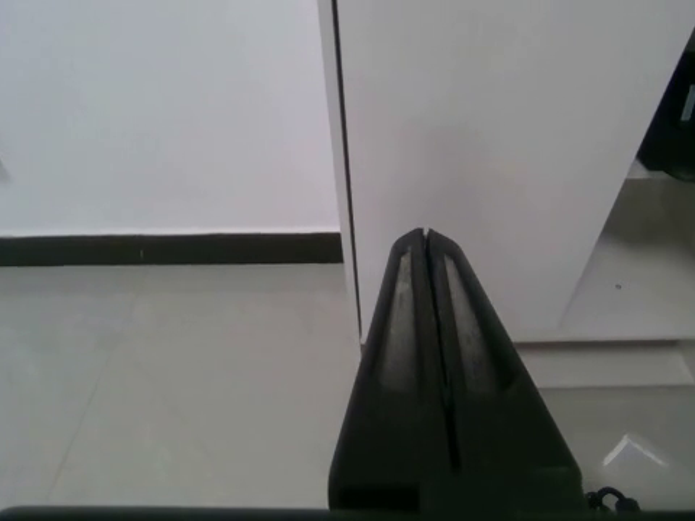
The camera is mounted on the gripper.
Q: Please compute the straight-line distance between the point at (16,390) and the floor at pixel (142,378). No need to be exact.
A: 15 cm
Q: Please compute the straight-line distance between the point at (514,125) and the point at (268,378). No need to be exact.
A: 40 cm
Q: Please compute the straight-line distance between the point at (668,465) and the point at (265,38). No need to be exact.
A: 60 cm
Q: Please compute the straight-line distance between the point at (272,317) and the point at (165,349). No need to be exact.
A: 13 cm
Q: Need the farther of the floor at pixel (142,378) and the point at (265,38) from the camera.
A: the floor at pixel (142,378)
